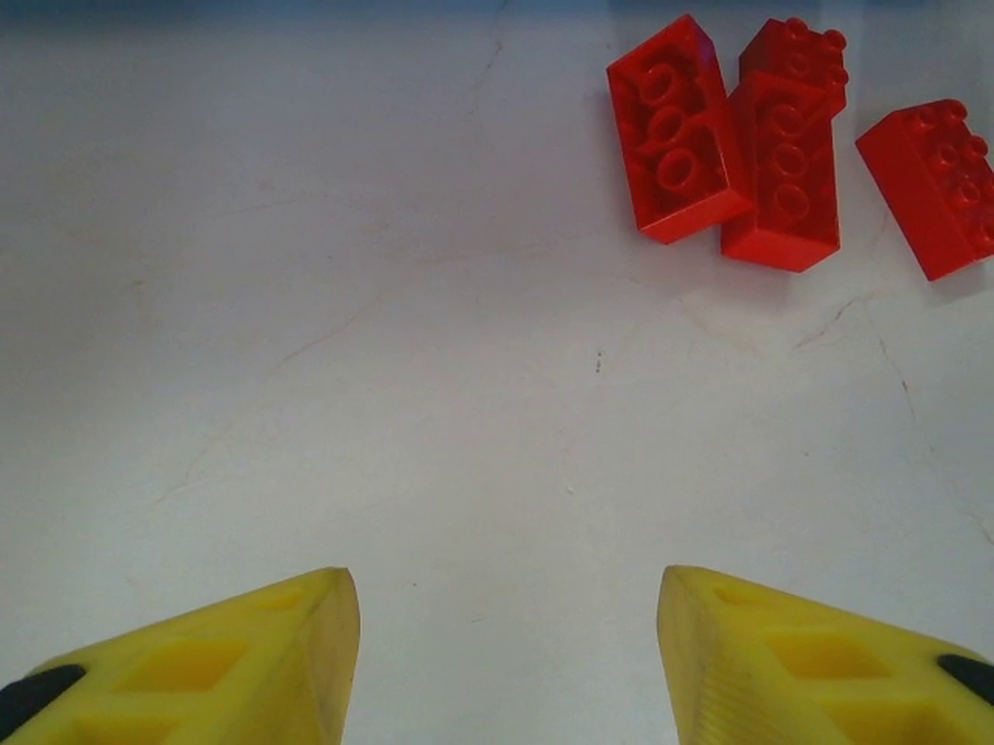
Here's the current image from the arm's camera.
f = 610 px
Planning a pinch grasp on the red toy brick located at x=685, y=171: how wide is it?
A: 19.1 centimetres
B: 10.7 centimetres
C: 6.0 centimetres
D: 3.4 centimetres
D
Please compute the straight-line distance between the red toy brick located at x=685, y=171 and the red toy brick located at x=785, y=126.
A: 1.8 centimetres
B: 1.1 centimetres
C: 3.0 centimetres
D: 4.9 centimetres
D
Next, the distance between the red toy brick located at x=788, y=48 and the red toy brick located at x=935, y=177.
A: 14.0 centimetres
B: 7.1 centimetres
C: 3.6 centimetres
B
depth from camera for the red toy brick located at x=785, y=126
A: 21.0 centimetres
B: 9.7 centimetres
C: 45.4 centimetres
A
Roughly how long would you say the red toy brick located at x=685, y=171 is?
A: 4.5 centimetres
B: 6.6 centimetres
B
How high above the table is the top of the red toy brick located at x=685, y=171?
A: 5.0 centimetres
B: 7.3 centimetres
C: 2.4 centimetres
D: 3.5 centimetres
D
